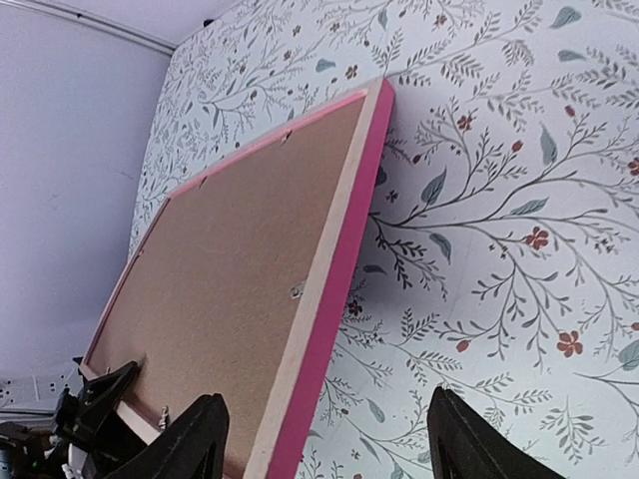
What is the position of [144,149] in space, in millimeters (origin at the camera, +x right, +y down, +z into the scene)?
(-459, -230, 783)

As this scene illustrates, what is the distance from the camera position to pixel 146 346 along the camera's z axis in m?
0.278

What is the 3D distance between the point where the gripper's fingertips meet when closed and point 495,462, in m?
0.053

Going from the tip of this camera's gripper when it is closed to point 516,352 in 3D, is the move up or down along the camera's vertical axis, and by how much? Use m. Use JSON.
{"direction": "down", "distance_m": 0.027}

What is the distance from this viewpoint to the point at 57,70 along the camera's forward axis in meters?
0.568

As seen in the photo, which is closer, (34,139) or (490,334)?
(490,334)

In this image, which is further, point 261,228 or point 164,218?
point 164,218

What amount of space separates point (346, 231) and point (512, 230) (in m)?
0.125

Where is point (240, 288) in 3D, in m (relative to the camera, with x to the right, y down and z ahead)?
(-0.054, 0.034, 0.221)

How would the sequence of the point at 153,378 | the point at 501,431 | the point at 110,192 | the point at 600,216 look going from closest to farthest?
the point at 600,216 → the point at 501,431 → the point at 153,378 → the point at 110,192

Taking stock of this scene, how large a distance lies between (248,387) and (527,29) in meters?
0.327

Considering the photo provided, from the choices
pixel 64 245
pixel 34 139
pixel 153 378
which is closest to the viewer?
pixel 153 378

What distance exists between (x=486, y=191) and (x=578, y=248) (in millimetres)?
80

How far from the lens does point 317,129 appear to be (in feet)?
0.895

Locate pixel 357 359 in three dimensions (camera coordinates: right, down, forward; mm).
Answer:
(32, 107, 286)

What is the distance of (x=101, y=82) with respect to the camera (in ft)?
2.165

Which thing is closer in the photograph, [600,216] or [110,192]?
[600,216]

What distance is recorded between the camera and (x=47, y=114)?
0.575 meters

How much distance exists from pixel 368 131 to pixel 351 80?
143 mm

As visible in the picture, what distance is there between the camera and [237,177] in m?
0.326

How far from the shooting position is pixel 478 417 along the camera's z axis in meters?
0.071

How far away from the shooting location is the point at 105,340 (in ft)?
1.205

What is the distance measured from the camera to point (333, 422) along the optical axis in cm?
29.4

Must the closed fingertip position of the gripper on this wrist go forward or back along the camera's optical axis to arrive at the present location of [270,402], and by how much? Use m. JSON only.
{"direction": "forward", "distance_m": 0.049}

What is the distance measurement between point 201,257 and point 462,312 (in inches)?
8.63

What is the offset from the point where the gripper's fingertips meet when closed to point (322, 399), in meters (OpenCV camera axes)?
(0.000, 0.105, 0.213)

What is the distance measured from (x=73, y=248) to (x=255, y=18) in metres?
0.657
